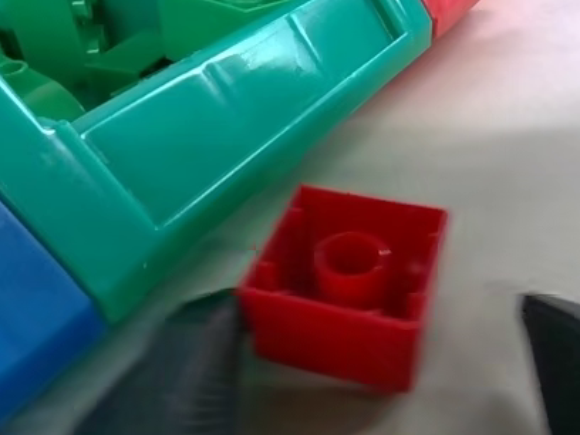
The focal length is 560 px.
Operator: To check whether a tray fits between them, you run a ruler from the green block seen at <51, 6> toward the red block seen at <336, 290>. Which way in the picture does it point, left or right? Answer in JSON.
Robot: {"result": "right"}
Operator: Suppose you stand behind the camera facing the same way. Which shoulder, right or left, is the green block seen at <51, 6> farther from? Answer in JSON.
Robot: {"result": "right"}
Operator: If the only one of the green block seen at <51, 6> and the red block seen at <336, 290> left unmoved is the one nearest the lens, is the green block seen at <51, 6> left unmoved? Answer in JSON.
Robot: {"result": "no"}
